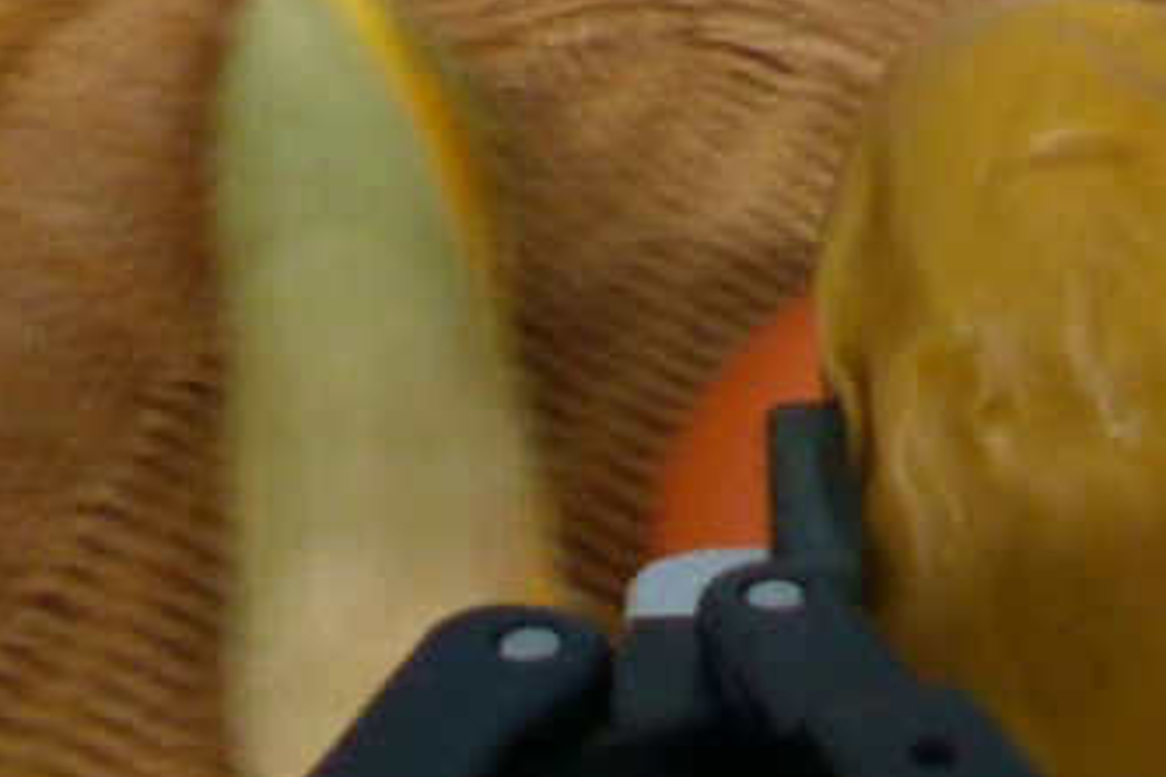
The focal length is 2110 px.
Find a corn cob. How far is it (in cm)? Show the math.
Location: (344, 379)
Edge pixels: (227, 388), (521, 379)
Span in pixels = √((521 - 227)² + (388 - 379)²) = 294 px
Actual span ≈ 4.8 cm
Distance from the camera = focal length · actual span / span in pixels = 2110 · 4.8 / 294 = 34.4 cm
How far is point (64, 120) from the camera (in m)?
0.362
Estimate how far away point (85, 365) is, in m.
0.377
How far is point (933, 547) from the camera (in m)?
0.169
